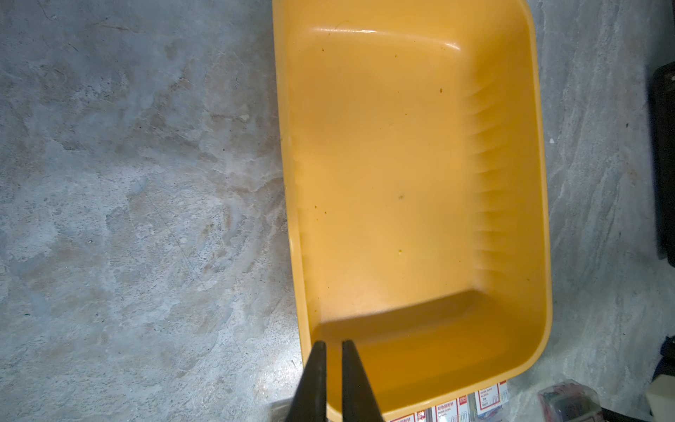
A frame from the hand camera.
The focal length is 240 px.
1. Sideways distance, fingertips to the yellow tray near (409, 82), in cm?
8.6 centimeters right
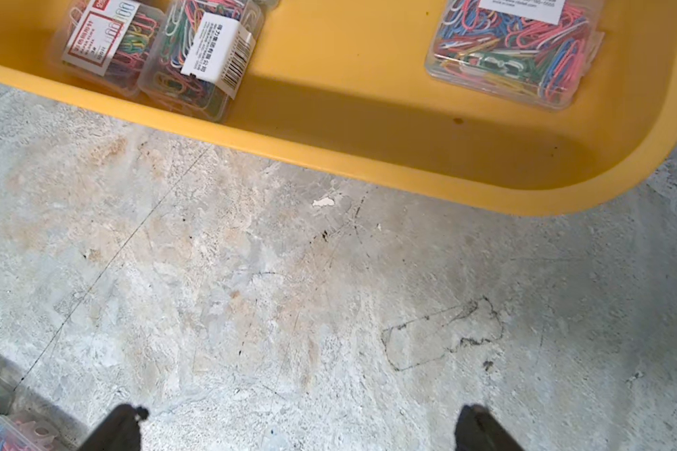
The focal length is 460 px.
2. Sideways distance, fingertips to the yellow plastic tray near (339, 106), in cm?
2.6 centimeters right
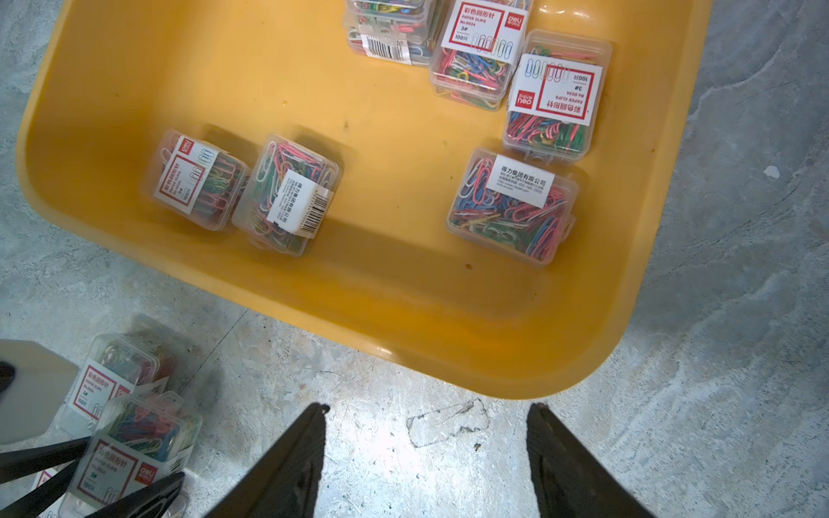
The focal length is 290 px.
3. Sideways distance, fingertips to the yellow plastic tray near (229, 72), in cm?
16.0 centimeters left
